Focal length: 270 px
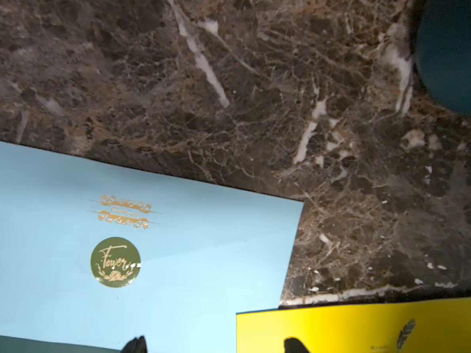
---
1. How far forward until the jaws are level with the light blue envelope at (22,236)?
About 7.1 centimetres.
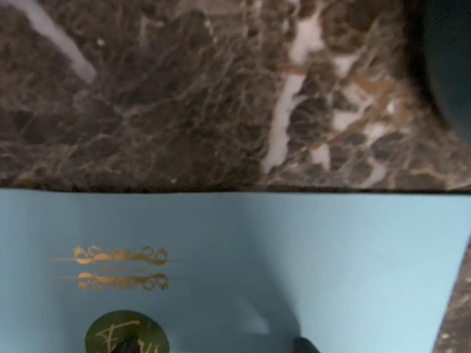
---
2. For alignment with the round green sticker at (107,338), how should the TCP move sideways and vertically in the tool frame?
Left by 3.5 centimetres, up by 0.6 centimetres.
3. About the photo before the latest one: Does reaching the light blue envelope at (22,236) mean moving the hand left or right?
Left.
